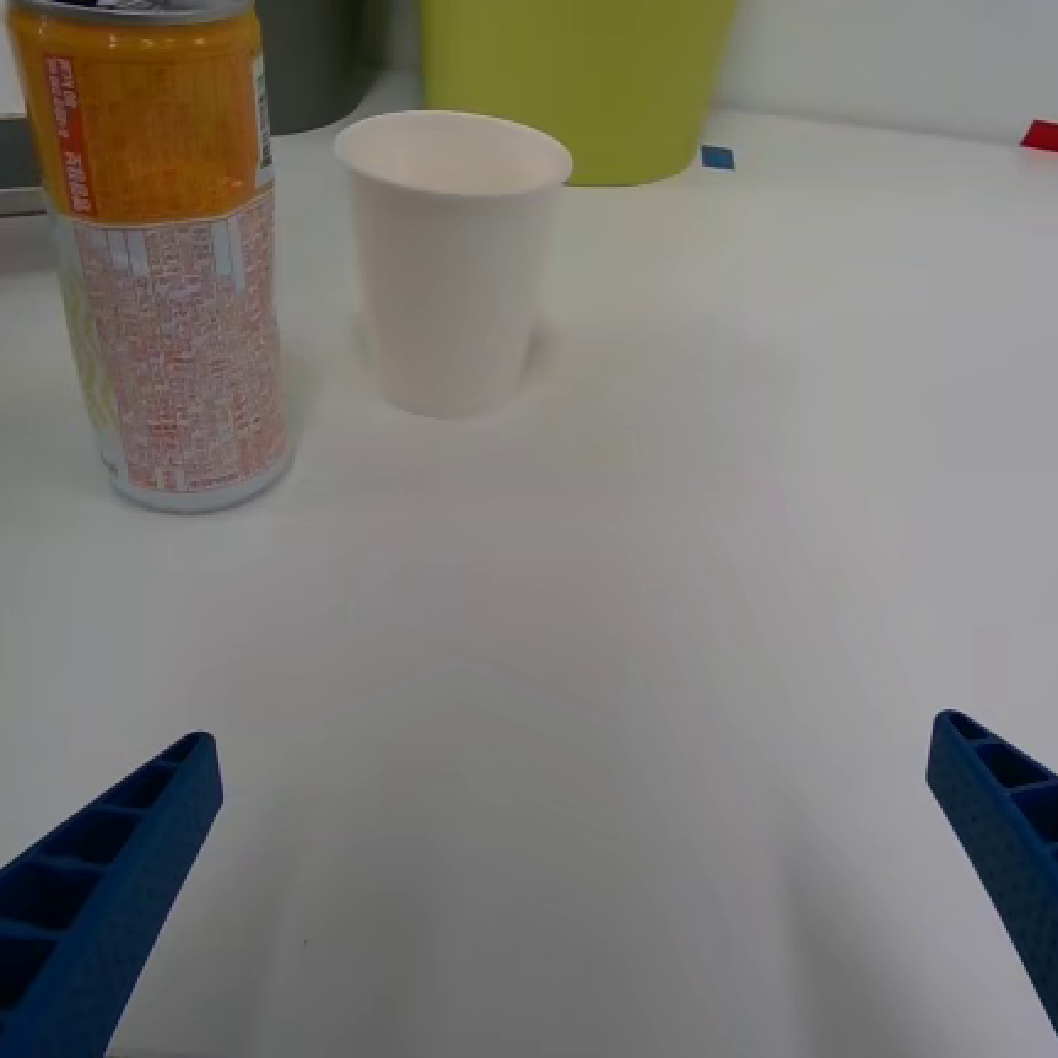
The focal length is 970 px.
> distance camera the orange can at pixel [148, 116]
In inches, please. Just the number.
8.0
> the paper cup at pixel [455, 241] how wide
In inches, please. Just the number.
2.3
> If you measured the paper cup at pixel [455, 241] with a tape, what would you get along its longest side, in inches? Just the number.
3.9
> Where along the depth axis is the paper cup at pixel [455, 241], counting from the camera, in inches? Just the number.
10.8
